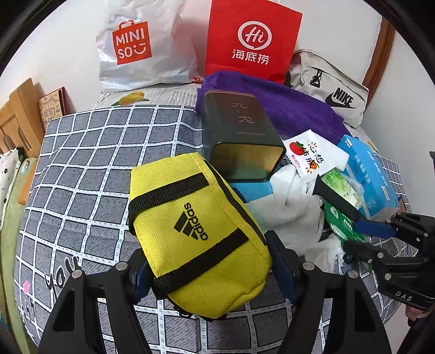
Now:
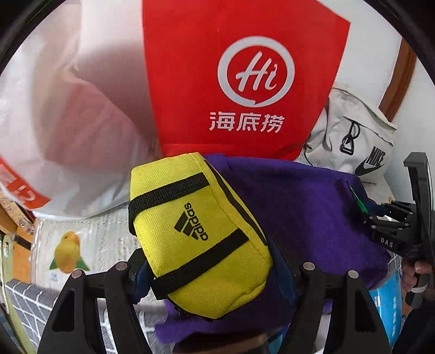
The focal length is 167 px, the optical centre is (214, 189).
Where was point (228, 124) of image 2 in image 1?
[241, 56]
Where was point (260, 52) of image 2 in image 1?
[255, 27]
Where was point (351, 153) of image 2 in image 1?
[318, 86]
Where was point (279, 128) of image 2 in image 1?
[267, 62]
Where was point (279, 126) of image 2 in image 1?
[266, 61]
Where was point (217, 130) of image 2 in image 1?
[235, 58]
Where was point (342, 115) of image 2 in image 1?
[310, 66]
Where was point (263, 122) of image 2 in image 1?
[258, 58]
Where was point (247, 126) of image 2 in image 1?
[250, 58]
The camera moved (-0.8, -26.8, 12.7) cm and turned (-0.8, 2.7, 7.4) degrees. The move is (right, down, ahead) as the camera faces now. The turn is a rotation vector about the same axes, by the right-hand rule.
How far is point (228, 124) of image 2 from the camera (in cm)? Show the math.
In image 1: (241, 56)
Lens distortion: too large to triangulate
Depth by eye ≈ 19.3 cm
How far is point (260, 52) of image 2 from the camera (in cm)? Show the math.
In image 1: (255, 27)
Lens distortion: too large to triangulate
Depth by eye ≈ 11.7 cm
